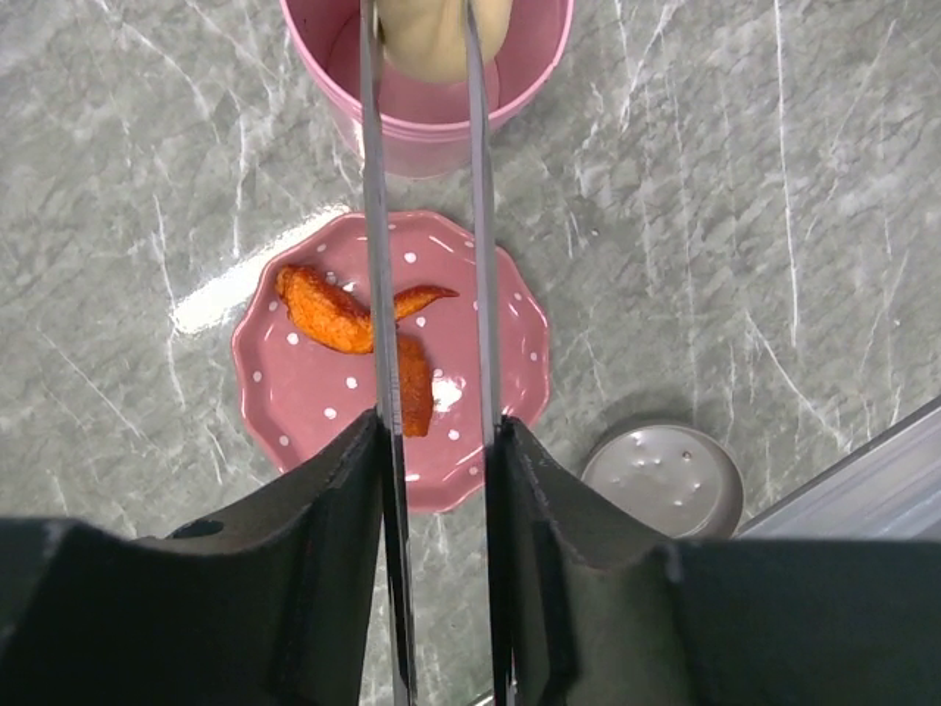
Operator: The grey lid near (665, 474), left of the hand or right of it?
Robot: right
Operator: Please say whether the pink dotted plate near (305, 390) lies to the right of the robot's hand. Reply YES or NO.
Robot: NO
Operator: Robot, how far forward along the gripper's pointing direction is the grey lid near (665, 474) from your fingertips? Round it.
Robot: 12cm
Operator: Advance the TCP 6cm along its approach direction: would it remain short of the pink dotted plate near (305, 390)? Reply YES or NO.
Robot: YES
